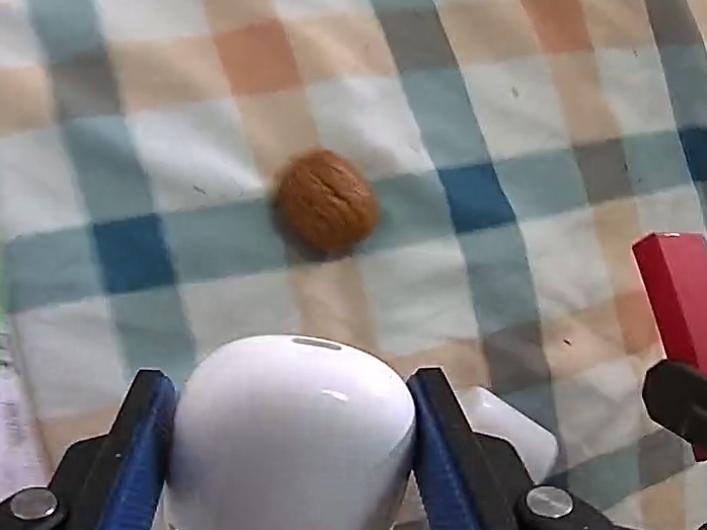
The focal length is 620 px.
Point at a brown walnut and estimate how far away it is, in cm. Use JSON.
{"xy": [324, 200], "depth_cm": 23.3}
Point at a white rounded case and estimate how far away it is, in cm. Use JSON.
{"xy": [285, 474], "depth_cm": 9.5}
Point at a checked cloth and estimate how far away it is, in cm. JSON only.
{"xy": [485, 97], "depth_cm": 25.9}
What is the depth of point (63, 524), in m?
0.072
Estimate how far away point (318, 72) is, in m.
0.252
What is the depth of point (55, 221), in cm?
23.4
